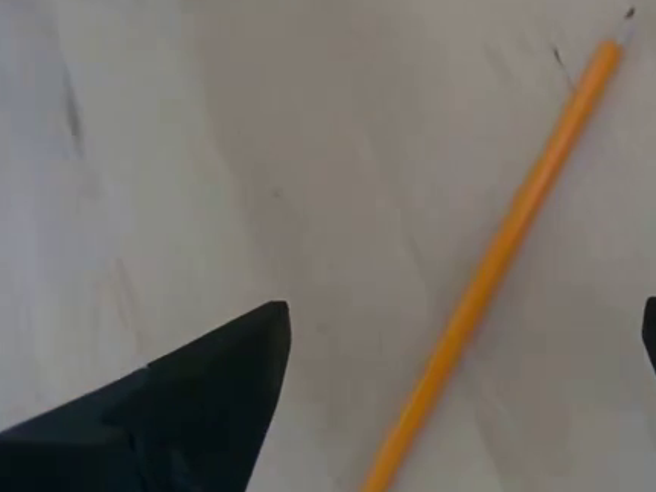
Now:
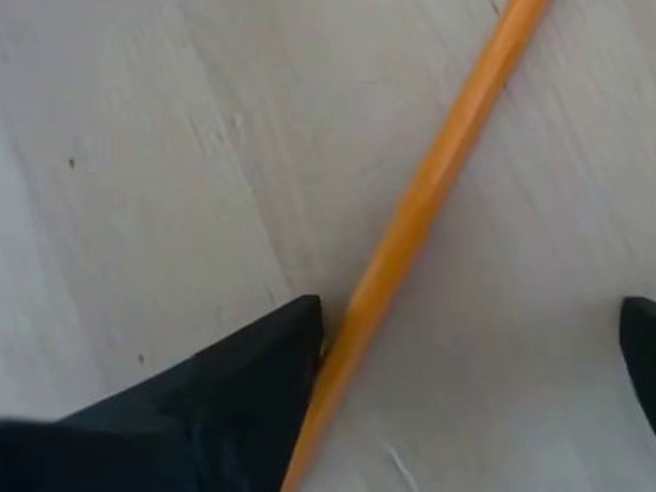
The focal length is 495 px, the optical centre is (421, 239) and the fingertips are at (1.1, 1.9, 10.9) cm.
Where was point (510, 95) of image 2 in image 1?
[580, 147]
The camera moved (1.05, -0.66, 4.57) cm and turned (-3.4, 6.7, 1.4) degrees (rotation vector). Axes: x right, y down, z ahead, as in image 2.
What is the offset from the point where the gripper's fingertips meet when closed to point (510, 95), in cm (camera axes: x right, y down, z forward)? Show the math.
Same point in image 1: (580, 147)
Lens distortion: small
Without the rotation = (580, 147) rotated by (3.4, -6.7, -1.4) degrees = (517, 116)
Shift in y = 116 - 95 = 21 px
Pixels from centre = 116 - 239 = -123 px
Depth = (focal length × move down - pixels from centre × move ahead) / shift = (495 × (-0.66) - (-123) × 4.57) / 21 = (-326.7 - (-562.11)) / 21 = 235.41 / 21 = 11.2 cm
Right of the camera = (x - centre x) × depth / focal length = (510 - 421) × 11.2 / 495 = 2.0 cm
Down from the camera = (y - centre y) × depth / focal length = (95 - 239) × 11.2 / 495 = -3.3 cm
From the fingertips = (right, down, depth) - fingertips = (2.0, -3.3, 11.2) - (1.1, 1.9, 10.9) = (0.9, -5.2, 0.3) cm
Is that point where the fingertips would close? no
